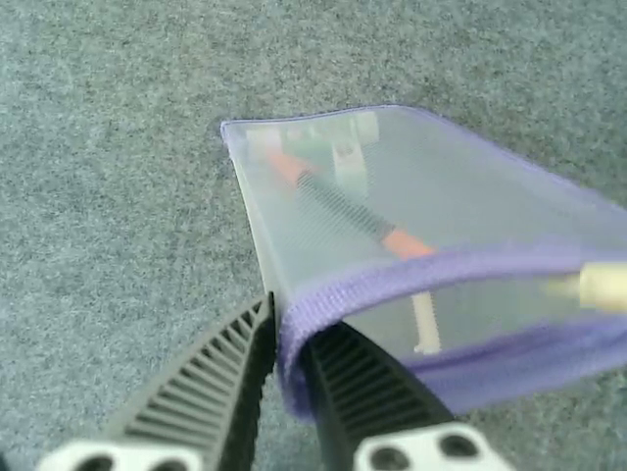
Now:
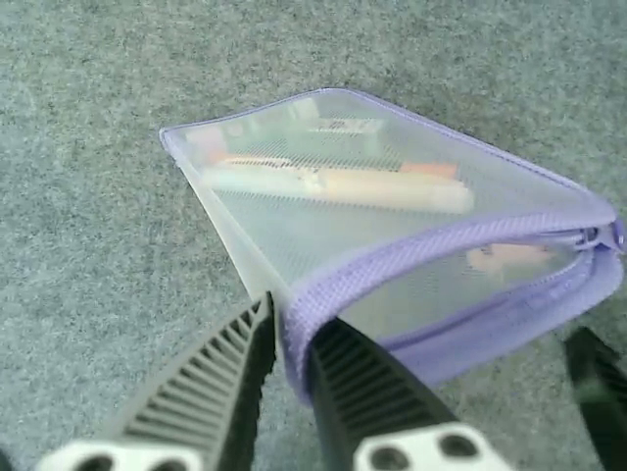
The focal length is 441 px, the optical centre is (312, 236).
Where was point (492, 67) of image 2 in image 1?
[530, 83]
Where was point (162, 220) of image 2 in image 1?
[189, 208]
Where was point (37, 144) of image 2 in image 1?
[72, 122]
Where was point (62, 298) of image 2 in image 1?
[83, 278]
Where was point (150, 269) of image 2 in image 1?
[173, 256]
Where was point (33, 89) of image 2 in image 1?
[72, 67]
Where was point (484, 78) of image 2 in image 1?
[522, 95]
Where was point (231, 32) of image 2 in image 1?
[273, 27]
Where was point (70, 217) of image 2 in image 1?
[98, 197]
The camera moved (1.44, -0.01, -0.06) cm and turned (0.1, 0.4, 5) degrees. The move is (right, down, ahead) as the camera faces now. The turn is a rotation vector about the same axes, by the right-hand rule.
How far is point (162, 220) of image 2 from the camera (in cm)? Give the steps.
Match in image 1: (189, 208)
Lens distortion: small
Without the rotation = (189, 208) rotated by (-0.1, -0.4, -5) degrees = (184, 220)
Disparity in x = 184 - 162 = 22 px
Pixels from centre = 184 - 312 = -128 px
Depth = (focal length * move right - pixels from centre * move ahead) / disparity = (441 * 1.44 - (-128) * (-0.06)) / 22 = (635.04 - 7.68) / 22 = 627.36 / 22 = 28.5 cm
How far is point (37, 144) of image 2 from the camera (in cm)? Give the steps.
Match in image 1: (72, 122)
Lens distortion: small
Without the rotation = (72, 122) rotated by (-0.1, -0.4, -5) degrees = (59, 144)
Disparity in x = 59 - 37 = 22 px
Pixels from centre = 59 - 312 = -253 px
Depth = (focal length * move right - pixels from centre * move ahead) / disparity = (441 * 1.44 - (-253) * (-0.06)) / 22 = (635.04 - 15.18) / 22 = 619.86 / 22 = 28.2 cm
